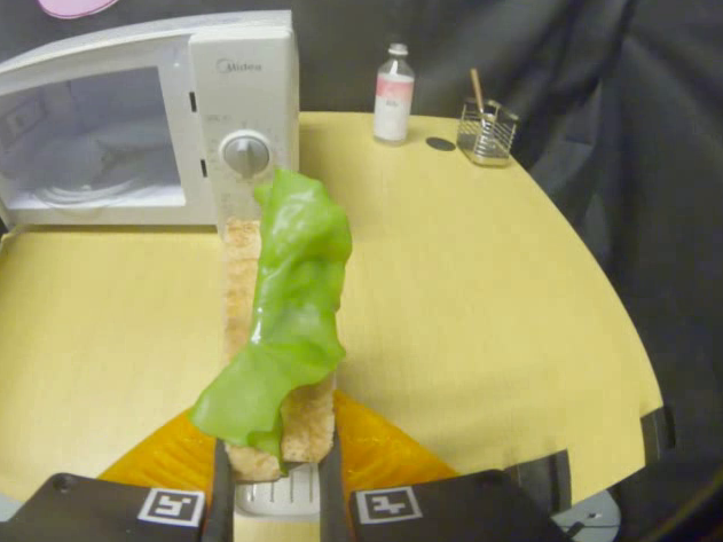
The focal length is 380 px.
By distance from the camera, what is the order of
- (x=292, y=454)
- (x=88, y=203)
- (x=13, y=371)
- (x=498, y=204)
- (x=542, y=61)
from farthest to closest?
(x=542, y=61)
(x=498, y=204)
(x=88, y=203)
(x=13, y=371)
(x=292, y=454)

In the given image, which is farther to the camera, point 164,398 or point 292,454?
point 164,398

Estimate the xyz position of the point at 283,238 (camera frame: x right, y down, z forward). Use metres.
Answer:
(-0.022, -0.010, 0.101)

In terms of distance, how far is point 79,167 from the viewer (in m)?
0.354

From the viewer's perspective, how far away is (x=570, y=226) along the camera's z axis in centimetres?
52.9

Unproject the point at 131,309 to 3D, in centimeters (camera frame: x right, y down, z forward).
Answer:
(-22.6, 4.9, 31.2)

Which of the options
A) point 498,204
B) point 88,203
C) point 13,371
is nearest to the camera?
point 13,371

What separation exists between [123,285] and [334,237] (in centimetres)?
33.1

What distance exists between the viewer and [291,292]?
10.1cm

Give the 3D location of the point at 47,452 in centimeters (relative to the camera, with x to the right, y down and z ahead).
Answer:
(-24.9, 19.1, 18.9)

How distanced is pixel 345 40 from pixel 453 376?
2.182 feet

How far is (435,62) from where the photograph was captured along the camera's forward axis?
0.637m

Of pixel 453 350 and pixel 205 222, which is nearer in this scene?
pixel 453 350

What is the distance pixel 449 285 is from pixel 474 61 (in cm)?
58.2

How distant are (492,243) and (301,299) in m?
0.417

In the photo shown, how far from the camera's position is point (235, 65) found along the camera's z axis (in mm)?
234

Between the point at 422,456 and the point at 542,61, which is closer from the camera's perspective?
the point at 422,456

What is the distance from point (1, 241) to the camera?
315 millimetres

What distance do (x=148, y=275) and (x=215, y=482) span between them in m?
0.338

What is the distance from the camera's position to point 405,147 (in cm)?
63.0

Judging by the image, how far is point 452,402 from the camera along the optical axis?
0.307 metres

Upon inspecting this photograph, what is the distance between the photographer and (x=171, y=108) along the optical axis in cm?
27.9

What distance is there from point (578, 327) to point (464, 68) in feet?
2.011
